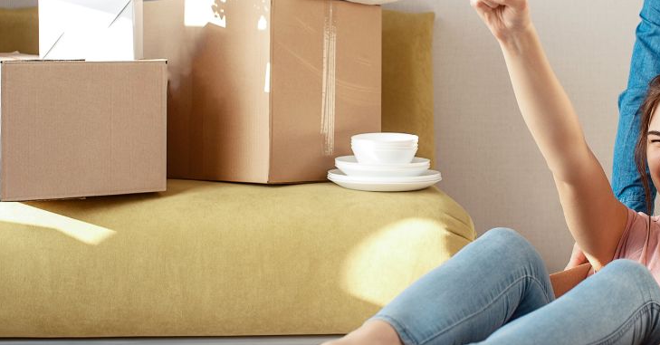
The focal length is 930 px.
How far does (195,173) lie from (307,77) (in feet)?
1.24

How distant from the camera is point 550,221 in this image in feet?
9.37

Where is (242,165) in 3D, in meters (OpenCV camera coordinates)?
(-0.20, -0.02, 2.18)

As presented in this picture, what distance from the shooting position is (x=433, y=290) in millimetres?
1138

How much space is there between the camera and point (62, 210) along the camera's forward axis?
1.95 metres

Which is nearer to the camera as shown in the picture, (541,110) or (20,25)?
(541,110)

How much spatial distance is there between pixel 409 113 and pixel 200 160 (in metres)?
0.63

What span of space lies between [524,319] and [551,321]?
3 centimetres

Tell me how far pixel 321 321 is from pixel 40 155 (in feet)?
2.16

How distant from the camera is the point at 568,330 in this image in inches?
40.7

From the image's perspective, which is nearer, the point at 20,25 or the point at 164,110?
the point at 164,110

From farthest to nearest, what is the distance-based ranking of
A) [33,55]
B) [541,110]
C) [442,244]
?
1. [33,55]
2. [442,244]
3. [541,110]

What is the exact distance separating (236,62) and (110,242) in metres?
0.52

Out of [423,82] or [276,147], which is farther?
[423,82]

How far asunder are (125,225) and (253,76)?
1.49ft

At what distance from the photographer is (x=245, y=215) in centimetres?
195

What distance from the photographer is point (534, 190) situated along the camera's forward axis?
2847 millimetres

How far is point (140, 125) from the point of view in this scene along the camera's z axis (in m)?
2.00

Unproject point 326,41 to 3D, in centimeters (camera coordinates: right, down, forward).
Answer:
(-1, -31, 219)

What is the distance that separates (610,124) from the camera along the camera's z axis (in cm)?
284

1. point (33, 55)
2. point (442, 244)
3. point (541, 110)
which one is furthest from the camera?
point (33, 55)

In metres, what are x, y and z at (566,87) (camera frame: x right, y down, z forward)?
(0.72, -0.26, 2.83)

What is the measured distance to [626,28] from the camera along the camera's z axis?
9.22 feet
